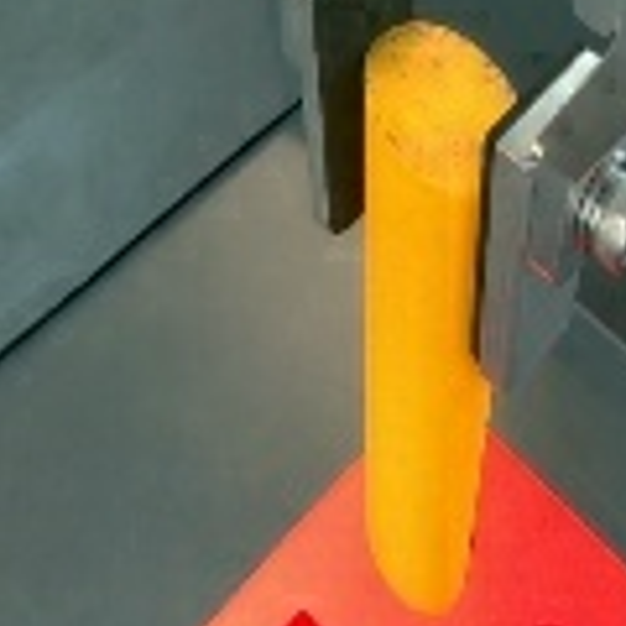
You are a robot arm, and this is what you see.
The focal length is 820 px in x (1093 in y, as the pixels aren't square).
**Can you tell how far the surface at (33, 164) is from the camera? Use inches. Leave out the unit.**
21

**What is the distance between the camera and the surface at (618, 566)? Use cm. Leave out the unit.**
34

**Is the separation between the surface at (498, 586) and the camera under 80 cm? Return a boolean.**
true

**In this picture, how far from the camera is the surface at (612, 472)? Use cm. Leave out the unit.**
42

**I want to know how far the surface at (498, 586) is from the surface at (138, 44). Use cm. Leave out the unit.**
36

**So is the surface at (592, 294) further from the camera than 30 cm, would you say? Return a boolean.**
true

